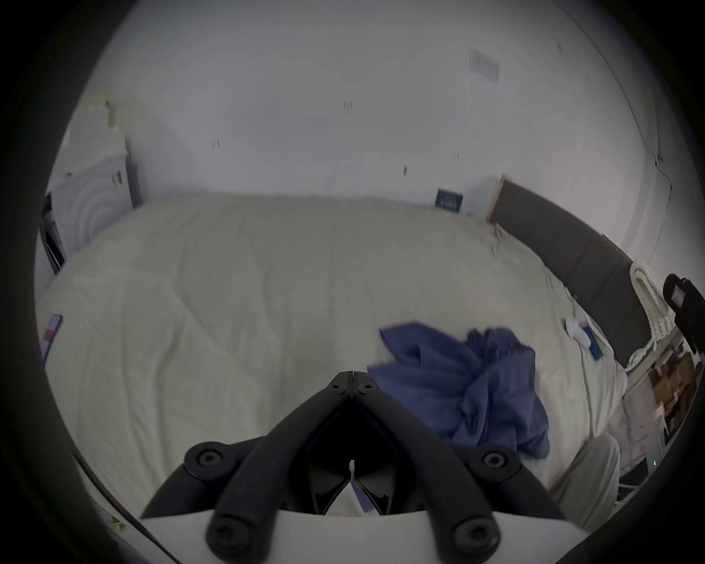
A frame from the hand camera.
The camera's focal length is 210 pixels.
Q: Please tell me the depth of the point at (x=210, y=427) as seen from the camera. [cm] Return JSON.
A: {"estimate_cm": 17.2}
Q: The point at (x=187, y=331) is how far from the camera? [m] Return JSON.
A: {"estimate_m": 0.262}
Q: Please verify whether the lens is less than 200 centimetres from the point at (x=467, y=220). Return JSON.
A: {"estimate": true}
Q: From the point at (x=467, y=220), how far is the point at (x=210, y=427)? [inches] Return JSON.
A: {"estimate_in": 46.7}
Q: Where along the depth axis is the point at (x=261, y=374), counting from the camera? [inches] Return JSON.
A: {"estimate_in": 9.7}
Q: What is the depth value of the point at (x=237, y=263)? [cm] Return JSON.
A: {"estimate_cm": 41.3}
